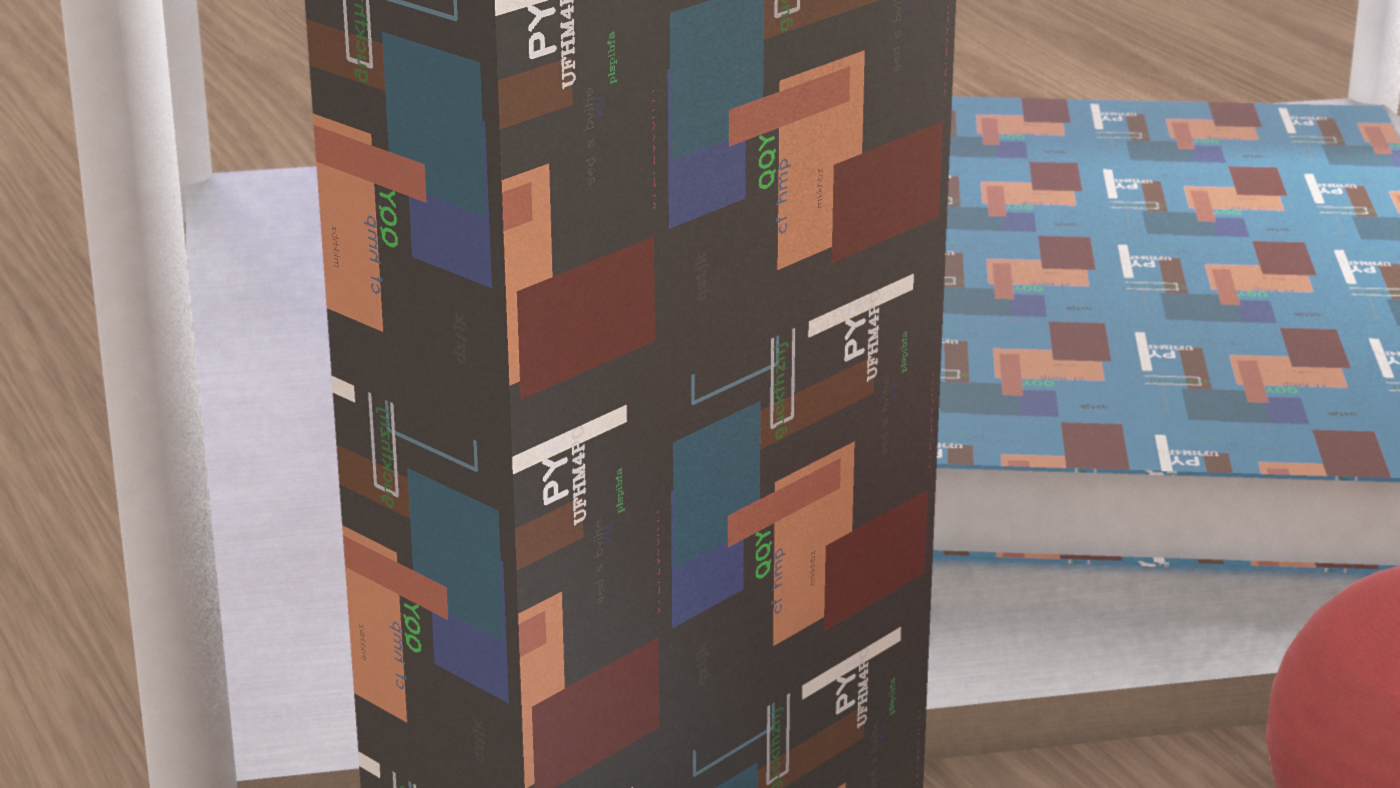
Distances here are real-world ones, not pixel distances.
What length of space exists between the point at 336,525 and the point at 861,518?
0.17 meters

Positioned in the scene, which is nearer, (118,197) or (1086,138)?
(118,197)

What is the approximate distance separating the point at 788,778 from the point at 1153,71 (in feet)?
1.60

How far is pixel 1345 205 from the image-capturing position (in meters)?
0.64

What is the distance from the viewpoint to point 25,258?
0.70 m

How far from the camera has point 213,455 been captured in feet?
1.87

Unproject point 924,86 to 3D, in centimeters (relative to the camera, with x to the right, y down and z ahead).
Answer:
(3.3, -4.5, 37.7)

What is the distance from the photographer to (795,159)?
36.0 cm

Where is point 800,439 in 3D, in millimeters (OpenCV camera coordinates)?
(15, 7, 380)

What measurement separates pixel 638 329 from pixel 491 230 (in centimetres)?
3.2

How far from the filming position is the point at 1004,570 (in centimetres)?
52.2

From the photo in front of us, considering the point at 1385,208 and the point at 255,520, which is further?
the point at 1385,208

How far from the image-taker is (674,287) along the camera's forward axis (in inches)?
13.72

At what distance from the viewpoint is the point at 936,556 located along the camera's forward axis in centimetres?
52.6

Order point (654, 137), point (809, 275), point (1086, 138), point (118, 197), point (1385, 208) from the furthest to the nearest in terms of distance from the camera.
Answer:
point (1086, 138) > point (1385, 208) > point (118, 197) > point (809, 275) > point (654, 137)

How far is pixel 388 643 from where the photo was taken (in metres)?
0.37

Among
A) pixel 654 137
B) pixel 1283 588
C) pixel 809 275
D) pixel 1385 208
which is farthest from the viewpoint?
pixel 1385 208

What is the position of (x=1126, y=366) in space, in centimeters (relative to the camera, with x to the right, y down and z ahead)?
(9.3, -0.6, 55.9)

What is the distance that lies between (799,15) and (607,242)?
0.04 m

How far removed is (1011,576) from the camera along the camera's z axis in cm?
52.0

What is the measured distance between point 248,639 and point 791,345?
0.561 feet

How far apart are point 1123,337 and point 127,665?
22.7 centimetres
